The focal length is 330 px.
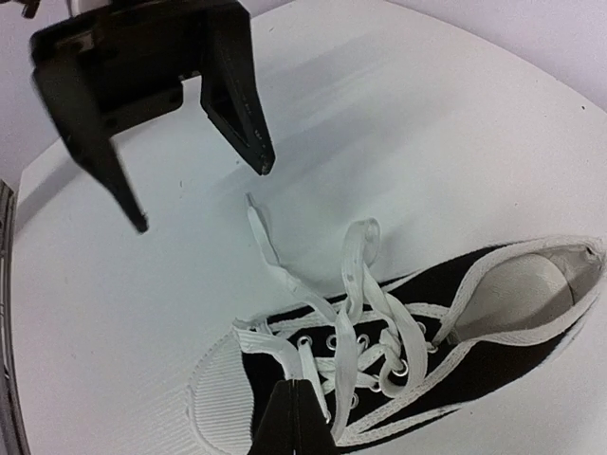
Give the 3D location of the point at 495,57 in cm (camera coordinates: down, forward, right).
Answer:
(-21.5, 31.8, 24.9)

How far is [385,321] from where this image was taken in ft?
0.459

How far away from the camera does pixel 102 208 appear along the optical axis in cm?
32.2

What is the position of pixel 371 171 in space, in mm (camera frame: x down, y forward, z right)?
(-48, 264, 62)

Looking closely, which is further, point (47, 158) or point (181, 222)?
point (47, 158)

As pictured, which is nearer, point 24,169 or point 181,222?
point 181,222

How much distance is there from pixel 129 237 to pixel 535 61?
1.718 ft

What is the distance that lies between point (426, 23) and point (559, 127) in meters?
0.256

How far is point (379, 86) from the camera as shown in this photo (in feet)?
1.058

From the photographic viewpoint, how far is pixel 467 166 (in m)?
0.246

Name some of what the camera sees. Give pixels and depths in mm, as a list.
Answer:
- small black sneaker [493, 370]: 113 mm

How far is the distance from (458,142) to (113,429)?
0.375m

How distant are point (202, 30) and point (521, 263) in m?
0.209

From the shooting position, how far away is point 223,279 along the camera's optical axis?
242 mm

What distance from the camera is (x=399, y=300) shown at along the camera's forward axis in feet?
0.470

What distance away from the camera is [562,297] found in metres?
0.141

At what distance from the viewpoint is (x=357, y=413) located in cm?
12.9
